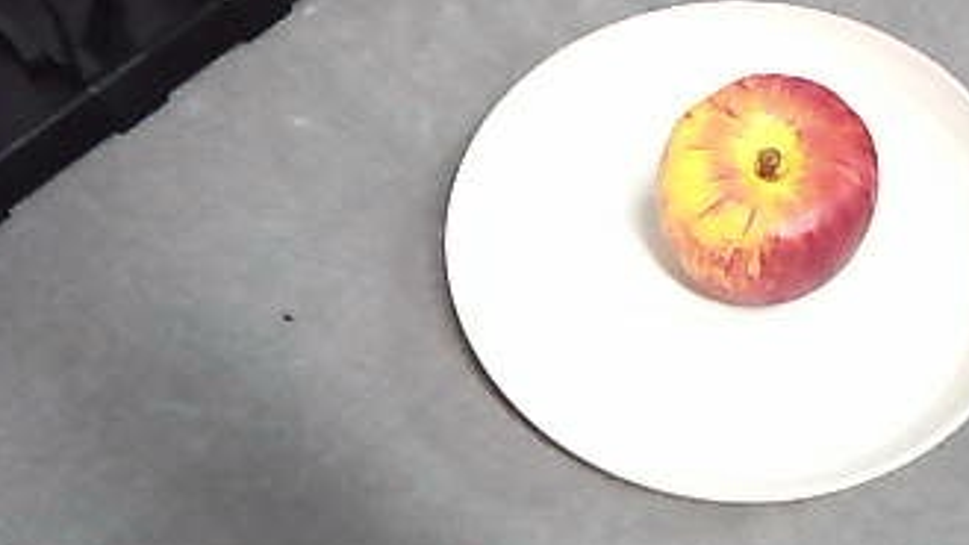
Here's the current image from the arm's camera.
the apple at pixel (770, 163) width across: 72 mm
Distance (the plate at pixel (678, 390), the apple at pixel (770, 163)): 81 mm
